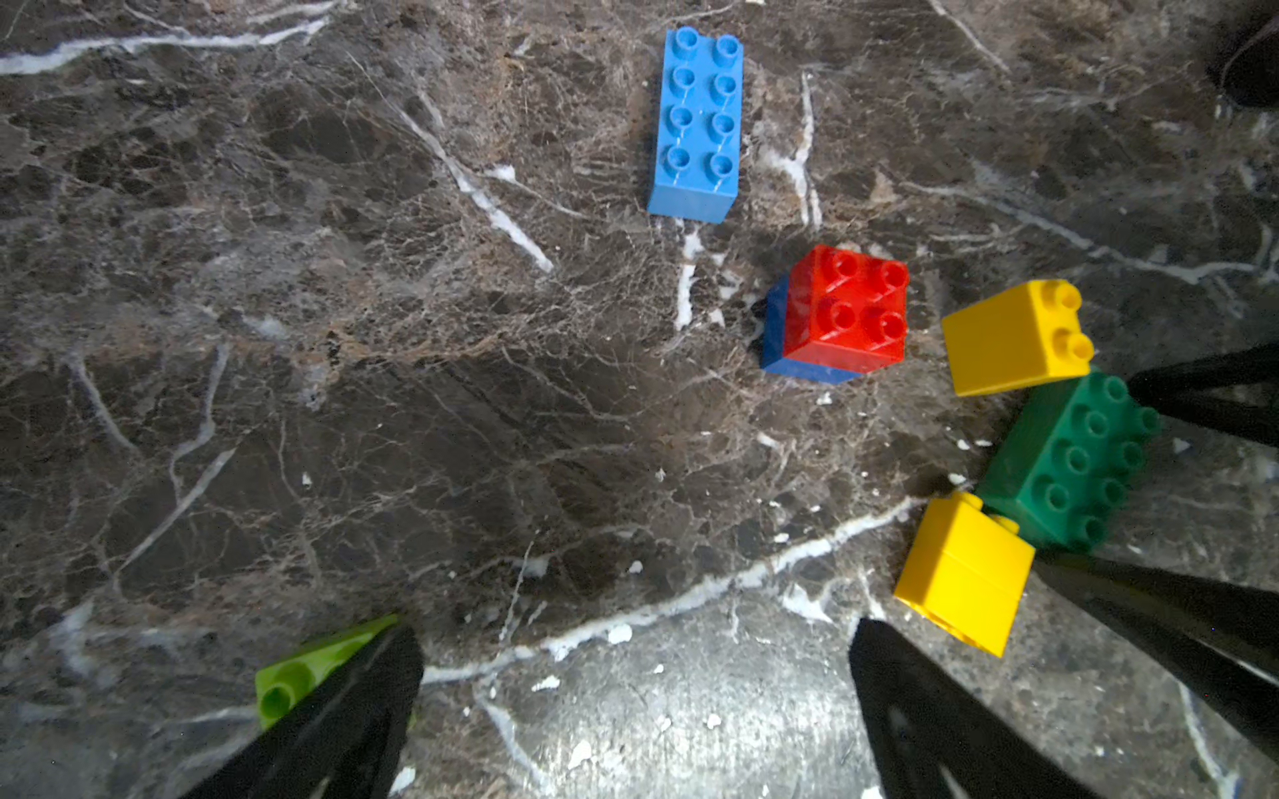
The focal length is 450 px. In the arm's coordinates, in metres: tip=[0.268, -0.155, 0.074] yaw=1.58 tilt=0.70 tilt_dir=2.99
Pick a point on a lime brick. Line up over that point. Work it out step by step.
Lime brick: at (304, 674)
Going straight down, the gripper lands at: (605, 584)
Offset right in the picture ≈ -0.083 m
Offset up in the picture ≈ -0.017 m
Picture right, in the arm's axes = (cos(yaw), sin(yaw)) = (cos(1.58), sin(1.58)) = (-0.009, 1.000)
Picture up, in the arm's axes = (-sin(yaw), cos(yaw)) = (-1.000, -0.009)
Move = offset right · picture right + offset up · picture up = -0.083 · (-0.009, 1.000) + (-0.017) · (-1.000, -0.009) = (0.018, -0.083) m
Goal = tip + move = (0.268, -0.155) + (0.018, -0.083) = (0.286, -0.238) m
Length of the move = √(0.018² + (-0.083)²) = 0.085 m
Lined up already (within 0.02 m)? 0.085 ≥ 0.02, so no
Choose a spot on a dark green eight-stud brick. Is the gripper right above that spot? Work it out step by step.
Dark green eight-stud brick: at (1070, 464)
Going straight down, the gripper lands at: (605, 584)
Offset right in the picture ≈ 0.169 m
Offset up in the picture ≈ 0.037 m
Picture right, in the arm's axes = (cos(yaw), sin(yaw)) = (cos(1.58), sin(1.58)) = (-0.009, 1.000)
Picture up, in the arm's axes = (-sin(yaw), cos(yaw)) = (-1.000, -0.009)
Move = offset right · picture right + offset up · picture up = 0.169 · (-0.009, 1.000) + 0.037 · (-1.000, -0.009) = (-0.039, 0.169) m
Goal = tip + move = (0.268, -0.155) + (-0.039, 0.169) = (0.229, 0.014) m
Length of the move = √((-0.039)² + 0.169²) = 0.173 m
Lined up (within 0.02 m)? 0.173 ≥ 0.02, so no
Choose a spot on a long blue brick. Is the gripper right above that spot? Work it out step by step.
Long blue brick: at (695, 124)
Going straight down, the gripper lands at: (605, 584)
Offset right in the picture ≈ 0.031 m
Offset up in the picture ≈ 0.156 m
Picture right, in the arm's axes = (cos(yaw), sin(yaw)) = (cos(1.58), sin(1.58)) = (-0.009, 1.000)
Picture up, in the arm's axes = (-sin(yaw), cos(yaw)) = (-1.000, -0.009)
Move = offset right · picture right + offset up · picture up = 0.031 · (-0.009, 1.000) + 0.156 · (-1.000, -0.009) = (-0.156, 0.030) m
Goal = tip + move = (0.268, -0.155) + (-0.156, 0.030) = (0.112, -0.125) m
Length of the move = √((-0.156)² + 0.030²) = 0.159 m
Lined up (within 0.02 m)? 0.159 ≥ 0.02, so no
